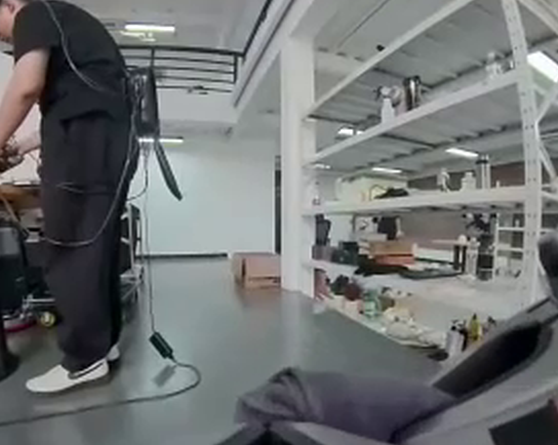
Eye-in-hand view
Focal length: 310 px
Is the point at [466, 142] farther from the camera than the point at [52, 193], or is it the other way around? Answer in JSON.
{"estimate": "point at [466, 142]"}

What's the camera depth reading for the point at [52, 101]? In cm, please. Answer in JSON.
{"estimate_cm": 89.8}

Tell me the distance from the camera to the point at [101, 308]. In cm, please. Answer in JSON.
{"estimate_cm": 96.7}

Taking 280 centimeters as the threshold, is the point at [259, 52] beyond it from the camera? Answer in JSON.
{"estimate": true}

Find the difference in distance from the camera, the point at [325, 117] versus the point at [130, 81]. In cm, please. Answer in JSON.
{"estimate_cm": 170.3}

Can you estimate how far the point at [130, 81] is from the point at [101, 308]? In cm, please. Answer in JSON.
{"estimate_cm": 84.6}

